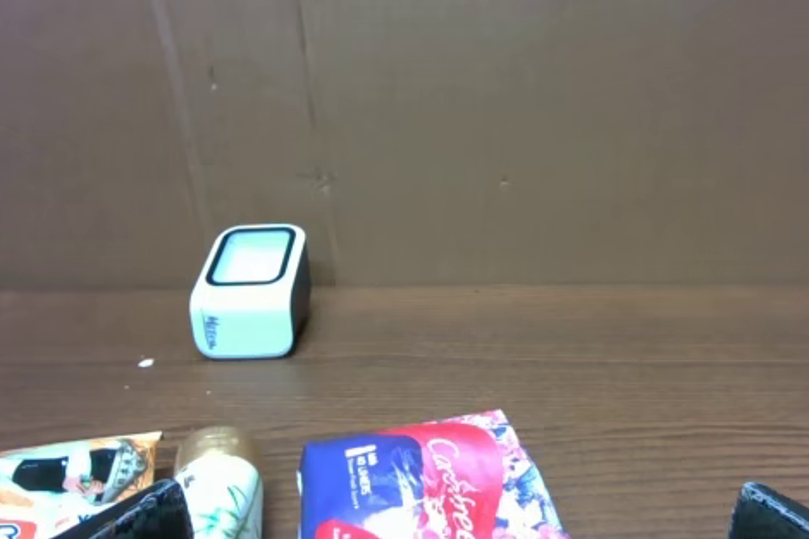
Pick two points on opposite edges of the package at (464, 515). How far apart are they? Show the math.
Real size ≈ 12.0 cm
Edge pixels: (302, 515), (556, 515)
Apparent size = 556 − 302 = 254 px
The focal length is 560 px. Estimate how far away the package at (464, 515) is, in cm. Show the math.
Depth = focal length × real size ÷ apparent size = 560 × 12.0 ÷ 254 = 26.5 cm
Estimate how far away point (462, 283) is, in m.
0.641
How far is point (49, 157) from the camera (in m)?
0.607
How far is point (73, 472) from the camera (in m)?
0.312
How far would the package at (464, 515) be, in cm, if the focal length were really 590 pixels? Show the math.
Depth = focal length × real size ÷ apparent size = 590 × 12.0 ÷ 254 = 27.9 cm
